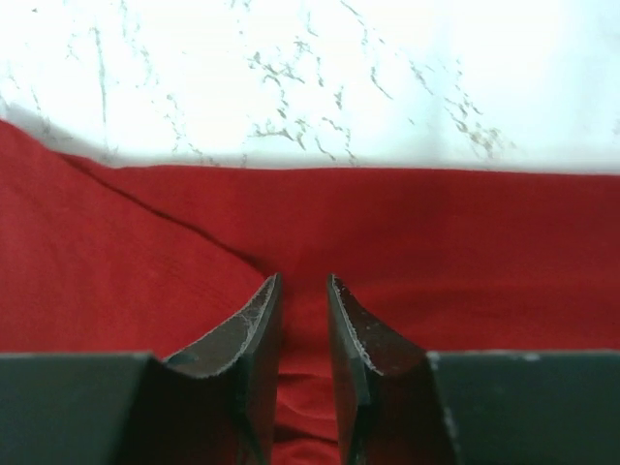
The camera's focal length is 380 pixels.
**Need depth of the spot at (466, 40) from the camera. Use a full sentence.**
Seen from the camera, the spot at (466, 40) lies at a depth of 140 mm.

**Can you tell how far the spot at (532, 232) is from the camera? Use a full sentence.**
From the lens, the spot at (532, 232) is about 144 mm away.

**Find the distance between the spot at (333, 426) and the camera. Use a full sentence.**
Relative to the camera, the spot at (333, 426) sits at a depth of 186 mm.

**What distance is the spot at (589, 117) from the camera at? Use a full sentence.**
From the lens, the spot at (589, 117) is about 134 mm away.

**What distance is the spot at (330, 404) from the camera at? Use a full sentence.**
From the lens, the spot at (330, 404) is about 182 mm away.

